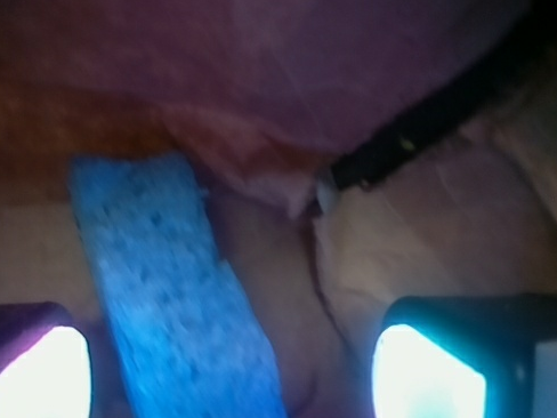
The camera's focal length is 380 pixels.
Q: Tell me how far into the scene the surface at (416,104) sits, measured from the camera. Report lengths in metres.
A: Around 0.07 metres
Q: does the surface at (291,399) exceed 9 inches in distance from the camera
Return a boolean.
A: False
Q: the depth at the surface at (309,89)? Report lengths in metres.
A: Around 0.08 metres
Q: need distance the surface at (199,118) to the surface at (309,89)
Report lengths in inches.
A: Around 1 inch
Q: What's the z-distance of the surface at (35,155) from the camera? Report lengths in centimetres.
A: Around 8 centimetres
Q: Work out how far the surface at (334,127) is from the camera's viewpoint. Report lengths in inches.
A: Around 3 inches
